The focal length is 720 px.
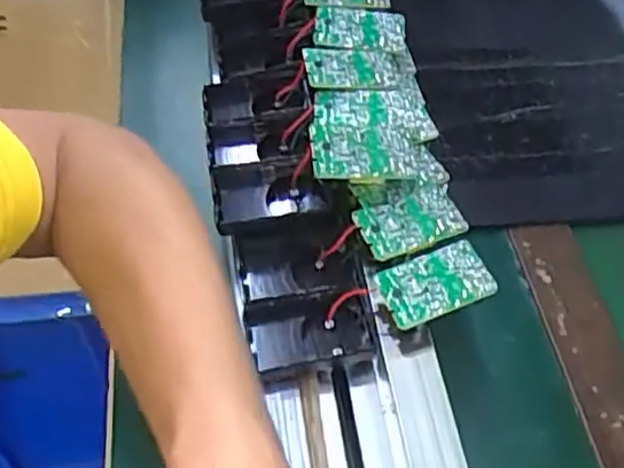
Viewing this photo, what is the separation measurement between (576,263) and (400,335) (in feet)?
0.578

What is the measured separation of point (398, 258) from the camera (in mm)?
417

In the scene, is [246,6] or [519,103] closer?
[246,6]

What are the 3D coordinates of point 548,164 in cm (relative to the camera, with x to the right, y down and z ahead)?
(19.5, -5.7, 58.2)

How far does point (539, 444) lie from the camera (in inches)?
17.50

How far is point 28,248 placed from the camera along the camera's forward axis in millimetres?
372

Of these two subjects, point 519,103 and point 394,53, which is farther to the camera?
point 519,103

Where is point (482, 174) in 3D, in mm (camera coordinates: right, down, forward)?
(137, -48, 571)

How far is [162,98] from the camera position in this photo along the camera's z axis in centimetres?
88.4

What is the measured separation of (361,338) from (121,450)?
16.5cm

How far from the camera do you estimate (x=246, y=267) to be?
44.9 cm

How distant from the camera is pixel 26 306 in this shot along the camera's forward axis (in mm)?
522

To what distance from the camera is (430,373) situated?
0.414 m

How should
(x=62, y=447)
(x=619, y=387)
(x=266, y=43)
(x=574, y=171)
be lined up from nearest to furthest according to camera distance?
1. (x=619, y=387)
2. (x=266, y=43)
3. (x=574, y=171)
4. (x=62, y=447)

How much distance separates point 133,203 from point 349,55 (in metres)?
0.227

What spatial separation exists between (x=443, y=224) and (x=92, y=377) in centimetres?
35.8

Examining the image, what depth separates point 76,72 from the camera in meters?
0.747

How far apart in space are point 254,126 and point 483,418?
244 mm

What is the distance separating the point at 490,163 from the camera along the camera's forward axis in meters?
0.578

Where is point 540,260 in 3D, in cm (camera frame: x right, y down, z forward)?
(16.9, 2.0, 52.4)

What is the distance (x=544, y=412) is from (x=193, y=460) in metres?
0.300

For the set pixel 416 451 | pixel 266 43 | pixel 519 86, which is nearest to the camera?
pixel 416 451

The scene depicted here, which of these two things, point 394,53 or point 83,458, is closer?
point 394,53
